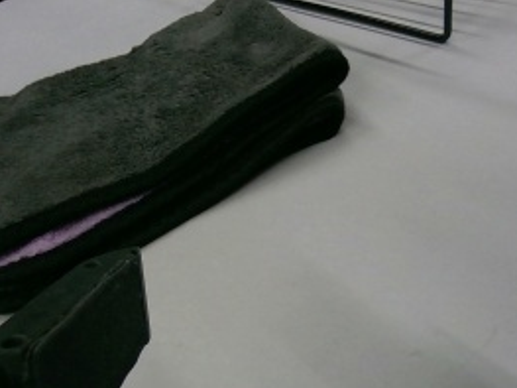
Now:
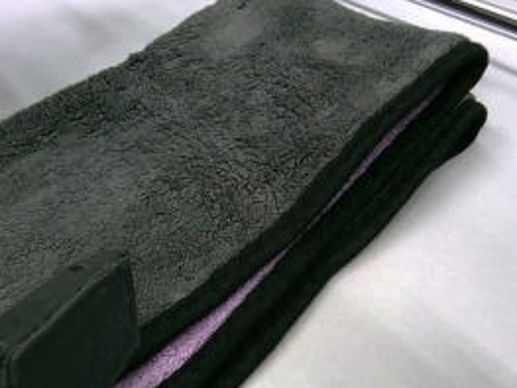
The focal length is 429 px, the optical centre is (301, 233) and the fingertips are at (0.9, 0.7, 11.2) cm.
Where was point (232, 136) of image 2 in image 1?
[156, 106]
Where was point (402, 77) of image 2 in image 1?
[277, 74]
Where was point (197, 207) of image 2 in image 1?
[106, 150]
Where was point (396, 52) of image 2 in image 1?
[285, 54]
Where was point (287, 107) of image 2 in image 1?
[201, 89]
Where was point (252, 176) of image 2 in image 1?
[150, 139]
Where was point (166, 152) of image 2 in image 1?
[110, 115]
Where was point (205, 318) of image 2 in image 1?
[79, 220]
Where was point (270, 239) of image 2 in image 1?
[137, 180]
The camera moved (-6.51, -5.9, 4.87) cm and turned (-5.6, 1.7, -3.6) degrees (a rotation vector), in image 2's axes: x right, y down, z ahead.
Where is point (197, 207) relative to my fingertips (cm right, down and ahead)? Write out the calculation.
In image 1: (106, 150)
Lens distortion: small
Without the rotation = (106, 150) rotated by (5.6, -1.7, 3.6) degrees = (92, 91)
Parallax in y = 91 − 207 = -116 px
Pixels from centre = 91 − 233 = -142 px
Depth = (focal length × move down − pixels from centre × move ahead) ÷ parallax = (429 × (-5.9) − (-142) × 4.87) ÷ (-116) = (-2531.1 − (-691.54)) ÷ (-116) = -1839.56 ÷ (-116) = 15.9 cm
Right of the camera = (x − centre x) × depth ÷ focal length = (197 − 301) × 15.9 ÷ 429 = -3.9 cm
Down from the camera = (y − centre y) × depth ÷ focal length = (207 − 233) × 15.9 ÷ 429 = -1.0 cm
Offset = (right, down, depth) − fingertips = (-3.9, -1.0, 15.9) − (0.9, 0.7, 11.2) = (-4.8, -1.7, 4.7) cm
Between the fingers? no
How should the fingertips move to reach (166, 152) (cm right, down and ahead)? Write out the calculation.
In image 1: (110, 115)
Lens distortion: small
Without the rotation = (110, 115) rotated by (5.6, -1.7, 3.6) degrees = (97, 54)
Parallax in y = 54 − 152 = -98 px
Pixels from centre = 54 − 233 = -179 px
Depth = (focal length × move down − pixels from centre × move ahead) ÷ parallax = (429 × (-5.9) − (-179) × 4.87) ÷ (-98) = (-2531.1 − (-871.73)) ÷ (-98) = -1659.37 ÷ (-98) = 16.9 cm
Right of the camera = (x − centre x) × depth ÷ focal length = (166 − 301) × 16.9 ÷ 429 = -5.3 cm
Down from the camera = (y − centre y) × depth ÷ focal length = (152 − 233) × 16.9 ÷ 429 = -3.2 cm
Offset = (right, down, depth) − fingertips = (-5.3, -3.2, 16.9) − (0.9, 0.7, 11.2) = (-6.2, -3.9, 5.7) cm
Between the fingers? no
